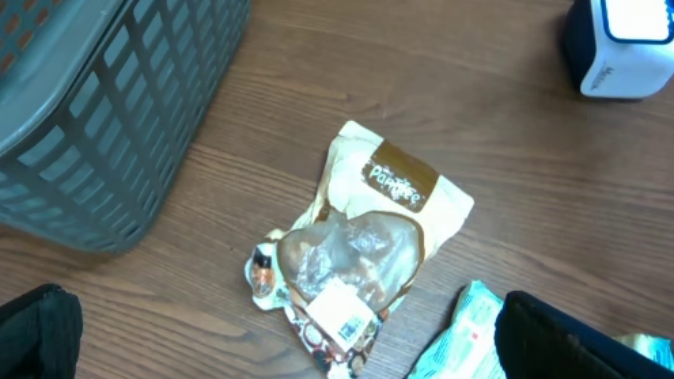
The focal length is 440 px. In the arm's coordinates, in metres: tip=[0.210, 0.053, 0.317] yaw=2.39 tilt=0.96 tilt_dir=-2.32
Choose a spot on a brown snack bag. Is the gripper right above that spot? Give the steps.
Brown snack bag: pixel (332, 269)
Where the gripper would land: (278, 376)
Offset right in the picture ≈ 0.045 m
Offset up in the picture ≈ 0.083 m
Picture right, in the arm's axes = (cos(yaw), sin(yaw)) = (cos(2.39), sin(2.39)) = (-0.731, 0.683)
Picture up, in the arm's axes = (-sin(yaw), cos(yaw)) = (-0.683, -0.731)
Move = offset right × picture right + offset up × picture up = 0.045 × (-0.731, 0.683) + 0.083 × (-0.683, -0.731) = (-0.090, -0.030) m
Target = tip + move = (0.210, 0.053) + (-0.090, -0.030) = (0.120, 0.023) m
Distance to move = √((-0.090)² + (-0.030)²) = 0.095 m
Lined up (within 0.02 m)? 0.095 ≥ 0.02, so no
